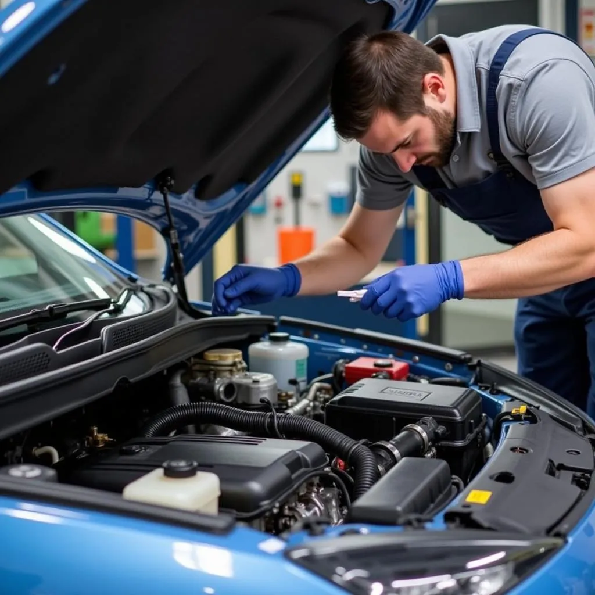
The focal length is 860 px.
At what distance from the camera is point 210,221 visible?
2.46m

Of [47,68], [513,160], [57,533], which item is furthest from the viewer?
[513,160]

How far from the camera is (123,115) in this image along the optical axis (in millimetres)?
1784

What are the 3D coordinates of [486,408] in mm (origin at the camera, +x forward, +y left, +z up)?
(2061, -451, -264)

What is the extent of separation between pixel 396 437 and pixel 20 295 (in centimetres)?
87

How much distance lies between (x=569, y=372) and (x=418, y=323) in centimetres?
340

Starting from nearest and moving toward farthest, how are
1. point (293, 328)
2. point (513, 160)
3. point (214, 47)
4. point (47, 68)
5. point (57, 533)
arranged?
point (57, 533)
point (47, 68)
point (214, 47)
point (513, 160)
point (293, 328)

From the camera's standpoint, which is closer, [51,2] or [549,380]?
[51,2]

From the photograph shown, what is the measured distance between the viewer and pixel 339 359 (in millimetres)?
2365

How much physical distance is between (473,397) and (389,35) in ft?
2.82

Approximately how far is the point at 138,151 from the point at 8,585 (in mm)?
1079

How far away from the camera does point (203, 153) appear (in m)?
2.15

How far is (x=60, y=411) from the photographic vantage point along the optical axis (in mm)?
1519

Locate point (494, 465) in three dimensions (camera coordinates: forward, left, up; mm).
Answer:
(1536, -351, -298)

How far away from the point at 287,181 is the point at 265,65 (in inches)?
160

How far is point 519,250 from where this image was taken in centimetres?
195

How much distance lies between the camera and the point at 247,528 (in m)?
1.21

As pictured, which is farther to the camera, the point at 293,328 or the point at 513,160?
the point at 293,328

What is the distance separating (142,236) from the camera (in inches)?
270

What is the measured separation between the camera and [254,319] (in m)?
2.35

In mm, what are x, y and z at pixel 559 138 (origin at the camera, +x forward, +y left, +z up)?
(1924, -583, 354)

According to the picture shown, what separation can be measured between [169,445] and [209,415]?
220 millimetres

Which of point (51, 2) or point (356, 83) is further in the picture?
point (356, 83)
